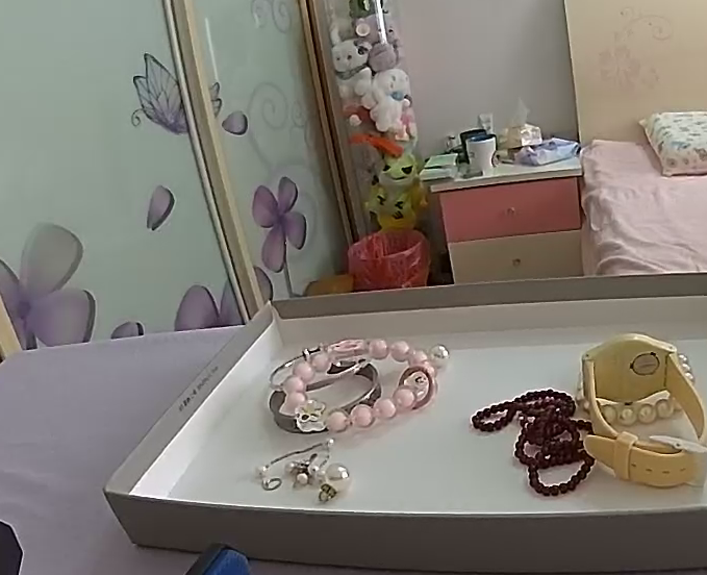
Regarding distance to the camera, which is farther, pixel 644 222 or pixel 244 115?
pixel 244 115

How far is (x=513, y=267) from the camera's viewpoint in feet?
6.64

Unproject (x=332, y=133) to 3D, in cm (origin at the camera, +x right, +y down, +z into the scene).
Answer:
(-9.4, -57.4, 238.4)

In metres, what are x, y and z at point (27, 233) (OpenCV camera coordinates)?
(-0.579, -0.105, 1.023)

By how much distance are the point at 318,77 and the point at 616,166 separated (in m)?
1.11

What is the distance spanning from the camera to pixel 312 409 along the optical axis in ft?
1.12

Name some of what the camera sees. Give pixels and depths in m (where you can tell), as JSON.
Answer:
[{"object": "shallow grey tray", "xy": [478, 549], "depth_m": 0.219}, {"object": "dark red bead string", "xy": [541, 436]}, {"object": "pink bead bracelet", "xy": [363, 388]}, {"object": "yellow watch", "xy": [640, 414], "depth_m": 0.282}]

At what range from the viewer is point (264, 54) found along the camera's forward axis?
74.80 inches

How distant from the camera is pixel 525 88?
6.965 ft

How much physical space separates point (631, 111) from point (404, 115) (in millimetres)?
767

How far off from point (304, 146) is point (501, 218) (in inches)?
28.00

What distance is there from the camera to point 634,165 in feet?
5.75

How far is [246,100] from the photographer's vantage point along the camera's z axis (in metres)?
1.77

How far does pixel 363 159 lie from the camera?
2185mm

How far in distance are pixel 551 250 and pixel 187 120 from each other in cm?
116.8

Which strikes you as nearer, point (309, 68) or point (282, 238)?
point (282, 238)

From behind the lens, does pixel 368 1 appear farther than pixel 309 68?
No

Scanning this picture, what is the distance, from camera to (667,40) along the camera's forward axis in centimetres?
185.1
